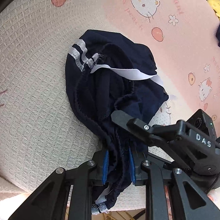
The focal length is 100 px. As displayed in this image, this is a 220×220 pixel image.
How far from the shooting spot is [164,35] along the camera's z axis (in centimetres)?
24.5

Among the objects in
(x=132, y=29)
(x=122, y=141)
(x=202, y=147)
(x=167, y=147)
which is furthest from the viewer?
(x=132, y=29)

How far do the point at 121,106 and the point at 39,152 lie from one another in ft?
0.405

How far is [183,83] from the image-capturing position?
32.8 centimetres

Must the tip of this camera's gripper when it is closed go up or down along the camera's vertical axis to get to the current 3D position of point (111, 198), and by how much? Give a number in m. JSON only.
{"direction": "down", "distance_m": 0.062}

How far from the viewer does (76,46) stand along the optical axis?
0.441 ft

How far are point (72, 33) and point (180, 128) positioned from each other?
25.4 centimetres

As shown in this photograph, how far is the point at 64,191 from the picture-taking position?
0.047 meters

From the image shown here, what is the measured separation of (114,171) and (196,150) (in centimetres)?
8.5

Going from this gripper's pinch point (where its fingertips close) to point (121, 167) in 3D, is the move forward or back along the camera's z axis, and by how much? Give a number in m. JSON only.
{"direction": "back", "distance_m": 0.029}

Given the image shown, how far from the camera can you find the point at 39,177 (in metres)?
0.091

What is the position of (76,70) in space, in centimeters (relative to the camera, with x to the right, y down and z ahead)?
(-4.7, -5.4, 13.1)

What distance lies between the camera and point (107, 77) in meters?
0.129

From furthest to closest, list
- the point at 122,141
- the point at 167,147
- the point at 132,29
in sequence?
the point at 132,29, the point at 122,141, the point at 167,147

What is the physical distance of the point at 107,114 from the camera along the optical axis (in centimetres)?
11.6

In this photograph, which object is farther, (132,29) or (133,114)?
(132,29)

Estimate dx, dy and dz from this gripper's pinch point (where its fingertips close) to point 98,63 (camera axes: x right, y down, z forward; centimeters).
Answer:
(-2.8, -10.7, 0.8)

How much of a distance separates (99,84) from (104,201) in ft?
0.478

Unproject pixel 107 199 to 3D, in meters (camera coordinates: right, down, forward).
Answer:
(-0.006, 0.105, 0.089)

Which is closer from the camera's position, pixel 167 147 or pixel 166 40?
pixel 167 147

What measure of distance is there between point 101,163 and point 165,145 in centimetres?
5.8

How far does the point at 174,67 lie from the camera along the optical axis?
0.995 ft

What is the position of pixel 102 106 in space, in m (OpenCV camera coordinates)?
(-0.009, -0.005, 0.119)

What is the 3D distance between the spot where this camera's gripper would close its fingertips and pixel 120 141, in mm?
22

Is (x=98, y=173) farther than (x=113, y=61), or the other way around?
(x=113, y=61)

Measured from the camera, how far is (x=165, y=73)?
1.022ft

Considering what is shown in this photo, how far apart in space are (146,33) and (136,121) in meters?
0.310
